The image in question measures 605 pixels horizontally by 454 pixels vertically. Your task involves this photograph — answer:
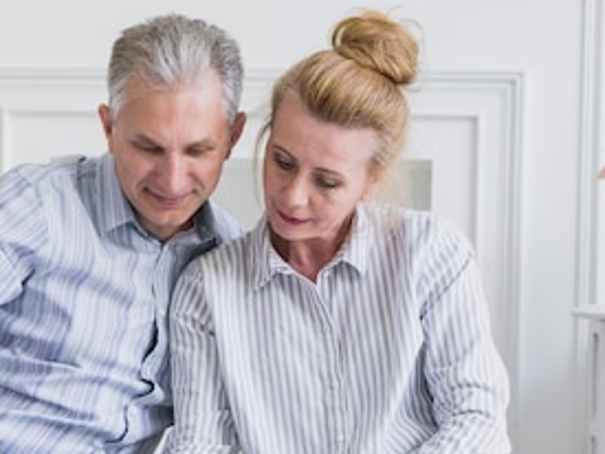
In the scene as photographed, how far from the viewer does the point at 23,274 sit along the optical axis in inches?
79.8

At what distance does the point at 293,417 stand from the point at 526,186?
1268 mm

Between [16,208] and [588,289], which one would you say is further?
[588,289]

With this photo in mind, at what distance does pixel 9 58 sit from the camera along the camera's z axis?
10.6ft

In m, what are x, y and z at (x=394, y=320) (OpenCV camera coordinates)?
(0.11, 0.11, 1.99)

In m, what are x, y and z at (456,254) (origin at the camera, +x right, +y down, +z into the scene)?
(0.18, 0.03, 2.02)

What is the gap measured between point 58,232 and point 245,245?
23 centimetres

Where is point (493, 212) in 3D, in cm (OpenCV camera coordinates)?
(35, -3, 317)

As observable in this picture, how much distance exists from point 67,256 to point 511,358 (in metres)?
1.30

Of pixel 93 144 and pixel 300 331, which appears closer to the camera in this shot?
pixel 300 331

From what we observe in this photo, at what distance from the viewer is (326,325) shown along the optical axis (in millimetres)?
2008

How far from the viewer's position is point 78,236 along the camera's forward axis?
6.75 feet

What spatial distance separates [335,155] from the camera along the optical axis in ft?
6.30

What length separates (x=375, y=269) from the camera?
6.60ft

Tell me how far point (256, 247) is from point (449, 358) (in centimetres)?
27

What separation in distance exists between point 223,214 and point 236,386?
13.0 inches

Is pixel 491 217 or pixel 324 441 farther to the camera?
pixel 491 217

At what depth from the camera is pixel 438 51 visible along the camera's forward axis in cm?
319

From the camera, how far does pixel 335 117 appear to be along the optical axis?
75.7 inches

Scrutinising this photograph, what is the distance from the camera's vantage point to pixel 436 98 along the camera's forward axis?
3177 millimetres

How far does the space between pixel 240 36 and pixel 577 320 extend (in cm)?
82
